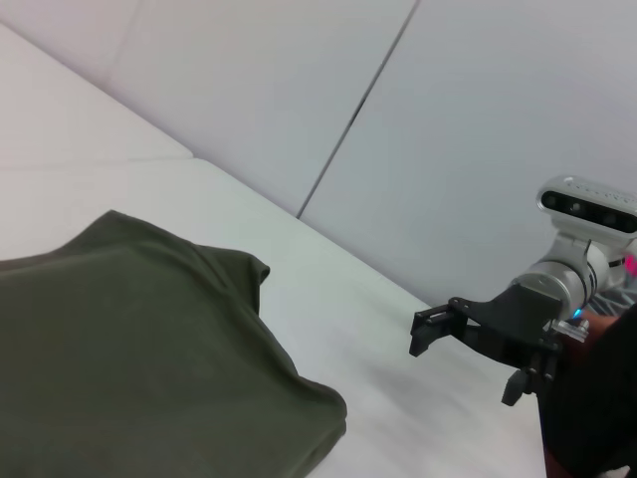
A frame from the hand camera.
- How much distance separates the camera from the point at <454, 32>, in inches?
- It's roughly 31.4 inches from the lens.
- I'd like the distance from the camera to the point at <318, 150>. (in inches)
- Estimated at 35.0 inches.
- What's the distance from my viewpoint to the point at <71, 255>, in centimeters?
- It's roughly 49.8 centimeters from the lens.
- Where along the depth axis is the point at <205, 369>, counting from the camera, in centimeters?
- Estimated at 45.2 centimeters.
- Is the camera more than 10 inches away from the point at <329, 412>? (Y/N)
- Y
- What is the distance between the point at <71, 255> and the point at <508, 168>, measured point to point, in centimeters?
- Around 56.2 centimeters.
